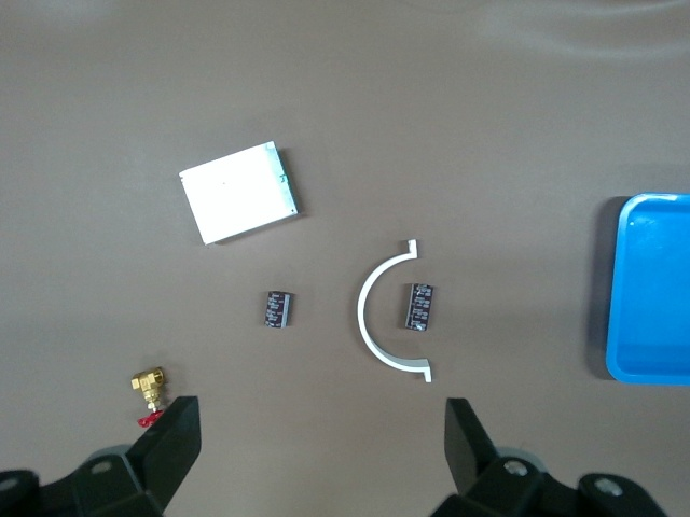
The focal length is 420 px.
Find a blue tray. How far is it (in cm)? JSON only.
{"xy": [648, 349], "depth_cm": 60.0}
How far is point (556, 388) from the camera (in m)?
0.607
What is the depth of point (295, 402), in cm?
60.5
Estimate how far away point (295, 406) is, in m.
0.605
